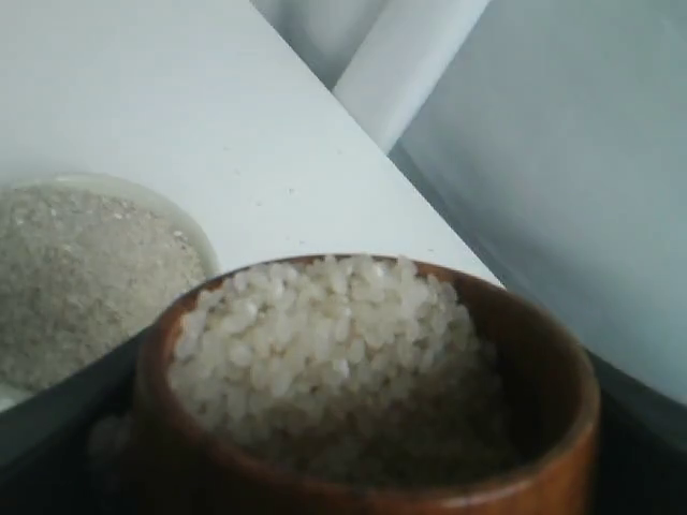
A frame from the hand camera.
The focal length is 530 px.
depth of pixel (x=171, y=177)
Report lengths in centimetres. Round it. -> 38 cm
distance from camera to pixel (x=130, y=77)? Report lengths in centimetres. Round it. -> 42 cm
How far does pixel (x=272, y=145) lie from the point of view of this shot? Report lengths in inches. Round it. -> 17 in
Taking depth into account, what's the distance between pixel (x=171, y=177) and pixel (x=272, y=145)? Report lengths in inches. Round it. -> 4 in
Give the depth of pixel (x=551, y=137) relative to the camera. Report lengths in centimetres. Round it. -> 44 cm
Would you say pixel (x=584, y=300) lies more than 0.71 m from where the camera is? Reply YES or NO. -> NO
